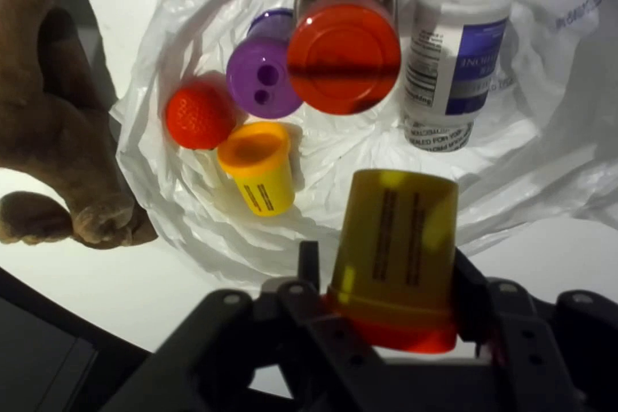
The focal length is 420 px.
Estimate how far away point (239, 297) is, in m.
0.12
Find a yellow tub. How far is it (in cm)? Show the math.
Location: (396, 229)
Edge pixels: (390, 348), (393, 170)
Apparent size = √((393 − 390)² + (348 − 170)²) = 178 px
Actual size ≈ 5.9 cm
Distance = focal length × actual size / apparent size = 420 × 5.9 / 178 = 13.9 cm
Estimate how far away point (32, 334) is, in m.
1.78
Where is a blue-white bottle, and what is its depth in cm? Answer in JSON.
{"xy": [455, 68], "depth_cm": 21.6}
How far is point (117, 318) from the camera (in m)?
0.51
